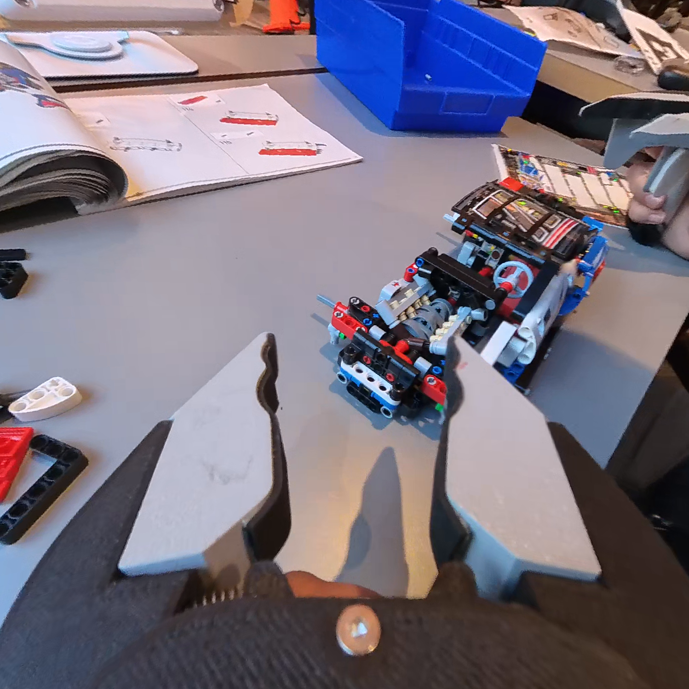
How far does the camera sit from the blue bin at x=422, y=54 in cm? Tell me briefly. 67.7 centimeters from the camera.
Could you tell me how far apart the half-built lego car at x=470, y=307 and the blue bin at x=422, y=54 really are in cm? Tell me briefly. The distance is about 67.1 centimeters.
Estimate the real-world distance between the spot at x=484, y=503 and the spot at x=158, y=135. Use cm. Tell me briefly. approx 42.9 centimeters
